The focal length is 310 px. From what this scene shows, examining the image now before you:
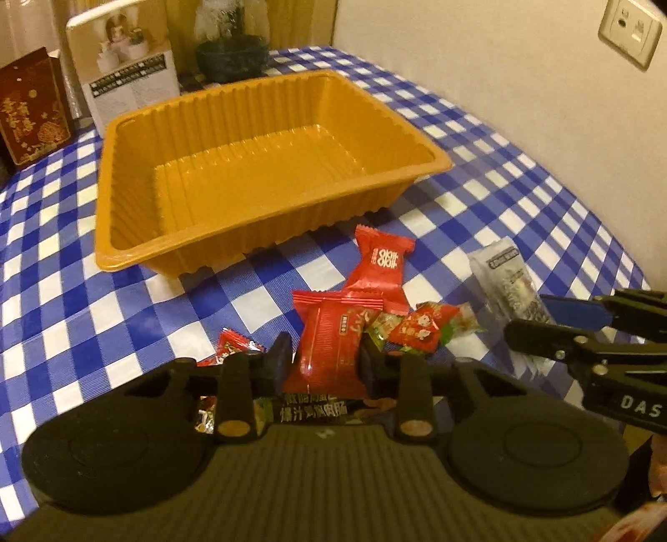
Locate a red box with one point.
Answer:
(33, 109)

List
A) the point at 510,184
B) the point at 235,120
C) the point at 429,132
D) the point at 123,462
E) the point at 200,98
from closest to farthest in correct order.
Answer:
the point at 123,462 → the point at 200,98 → the point at 235,120 → the point at 510,184 → the point at 429,132

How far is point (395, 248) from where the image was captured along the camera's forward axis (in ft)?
0.745

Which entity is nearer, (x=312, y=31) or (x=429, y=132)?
(x=429, y=132)

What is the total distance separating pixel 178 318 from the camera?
0.207 m

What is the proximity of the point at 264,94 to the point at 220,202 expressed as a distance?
143 millimetres

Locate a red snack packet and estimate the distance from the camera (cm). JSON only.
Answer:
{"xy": [329, 333], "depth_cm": 14.4}

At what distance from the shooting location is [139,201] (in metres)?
0.238

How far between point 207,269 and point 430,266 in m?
0.182

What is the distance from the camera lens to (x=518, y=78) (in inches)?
13.76

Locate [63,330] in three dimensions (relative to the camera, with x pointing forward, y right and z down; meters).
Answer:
(0.180, -0.212, 0.055)

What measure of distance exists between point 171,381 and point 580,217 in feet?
1.622

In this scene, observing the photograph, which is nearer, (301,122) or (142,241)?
(142,241)

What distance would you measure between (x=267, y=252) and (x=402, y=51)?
20.17 inches

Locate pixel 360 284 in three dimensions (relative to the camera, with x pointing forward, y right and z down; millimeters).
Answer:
(215, 25, 15)

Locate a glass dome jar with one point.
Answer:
(231, 45)

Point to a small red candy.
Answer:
[234,346]

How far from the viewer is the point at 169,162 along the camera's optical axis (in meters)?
0.304

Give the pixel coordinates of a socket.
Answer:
[629,29]

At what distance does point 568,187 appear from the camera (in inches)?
14.49

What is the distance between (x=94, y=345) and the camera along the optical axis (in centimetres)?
18.1

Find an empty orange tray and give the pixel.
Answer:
(124,249)

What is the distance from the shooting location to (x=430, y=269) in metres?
0.251
